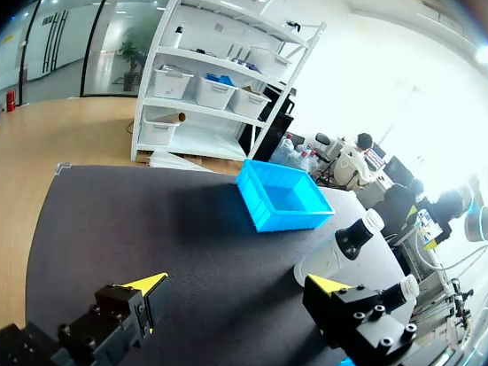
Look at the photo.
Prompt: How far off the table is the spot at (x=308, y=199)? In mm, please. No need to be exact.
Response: around 36 mm

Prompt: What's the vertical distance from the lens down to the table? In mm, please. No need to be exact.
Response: around 282 mm

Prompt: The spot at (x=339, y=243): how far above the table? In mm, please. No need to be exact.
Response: around 128 mm

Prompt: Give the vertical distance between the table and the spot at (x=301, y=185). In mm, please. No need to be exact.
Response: around 44 mm

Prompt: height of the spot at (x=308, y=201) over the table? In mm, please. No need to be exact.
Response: around 32 mm

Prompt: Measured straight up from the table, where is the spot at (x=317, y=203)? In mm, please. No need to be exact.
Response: around 50 mm

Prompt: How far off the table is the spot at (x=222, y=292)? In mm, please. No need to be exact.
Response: around 0 mm

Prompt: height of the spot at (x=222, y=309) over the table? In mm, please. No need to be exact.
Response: around 0 mm

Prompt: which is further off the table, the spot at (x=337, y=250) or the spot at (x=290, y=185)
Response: the spot at (x=337, y=250)

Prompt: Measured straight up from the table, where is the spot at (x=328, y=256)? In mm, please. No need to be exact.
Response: around 97 mm

